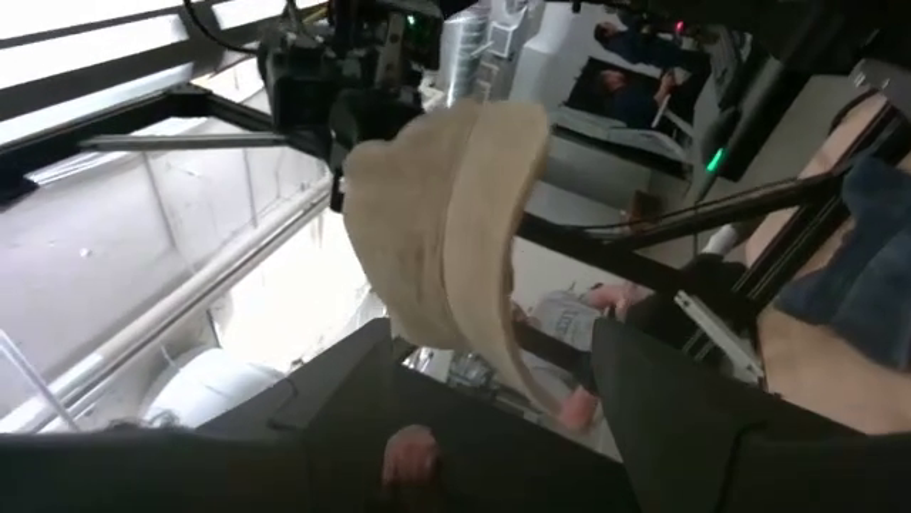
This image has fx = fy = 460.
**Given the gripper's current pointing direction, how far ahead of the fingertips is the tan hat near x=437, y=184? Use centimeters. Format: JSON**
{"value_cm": 14.1}

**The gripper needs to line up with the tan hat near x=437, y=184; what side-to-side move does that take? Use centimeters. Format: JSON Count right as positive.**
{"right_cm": -1.8}

